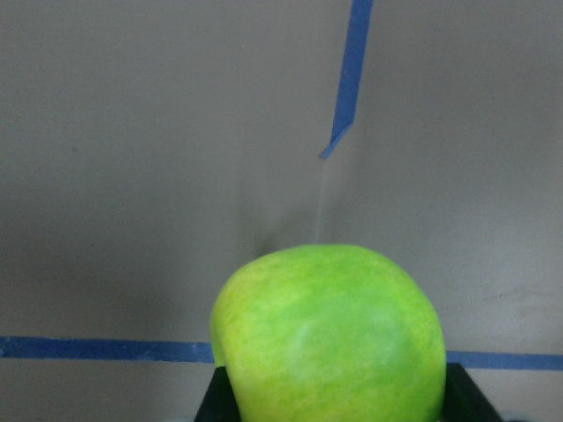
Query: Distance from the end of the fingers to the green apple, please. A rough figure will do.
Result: 1in
